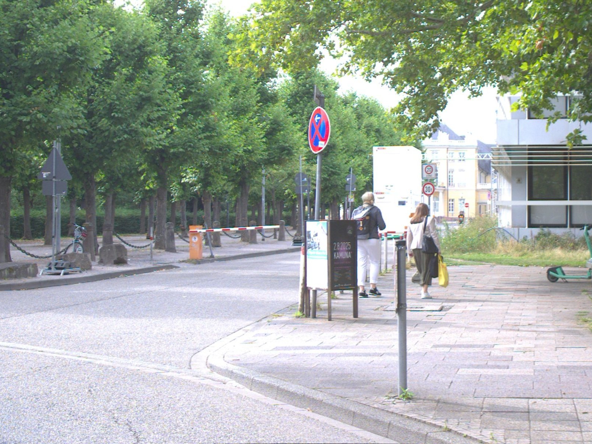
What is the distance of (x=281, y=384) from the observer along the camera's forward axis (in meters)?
9.87

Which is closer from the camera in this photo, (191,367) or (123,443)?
(123,443)

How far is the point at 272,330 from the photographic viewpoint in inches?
604

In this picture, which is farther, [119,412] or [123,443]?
[119,412]

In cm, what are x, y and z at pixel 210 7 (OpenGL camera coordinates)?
(-314, 778, -4633)

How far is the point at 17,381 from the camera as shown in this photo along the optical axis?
11.0 meters

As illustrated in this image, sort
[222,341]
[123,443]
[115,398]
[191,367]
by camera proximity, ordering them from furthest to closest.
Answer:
[222,341] → [191,367] → [115,398] → [123,443]

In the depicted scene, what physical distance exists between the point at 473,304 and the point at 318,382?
31.6 feet

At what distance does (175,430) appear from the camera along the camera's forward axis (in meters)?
8.48

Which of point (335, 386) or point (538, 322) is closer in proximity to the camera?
point (335, 386)

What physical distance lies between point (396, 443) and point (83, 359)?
516 centimetres

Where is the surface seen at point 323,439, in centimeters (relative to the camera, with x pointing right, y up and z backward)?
(17, -138, -808)

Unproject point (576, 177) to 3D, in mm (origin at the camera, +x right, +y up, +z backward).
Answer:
(9641, 1512, -43526)

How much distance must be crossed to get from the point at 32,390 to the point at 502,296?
1191cm

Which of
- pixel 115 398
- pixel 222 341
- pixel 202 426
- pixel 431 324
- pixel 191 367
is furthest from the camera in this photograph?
pixel 431 324

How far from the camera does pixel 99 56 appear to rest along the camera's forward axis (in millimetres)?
32292

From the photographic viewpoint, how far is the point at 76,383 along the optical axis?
10.7m

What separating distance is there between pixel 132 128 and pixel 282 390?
29.0 m

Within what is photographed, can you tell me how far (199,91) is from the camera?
44758mm

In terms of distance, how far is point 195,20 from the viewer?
1763 inches

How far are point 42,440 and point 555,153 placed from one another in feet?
136

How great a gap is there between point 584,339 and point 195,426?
609 centimetres

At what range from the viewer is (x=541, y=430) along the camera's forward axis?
302 inches
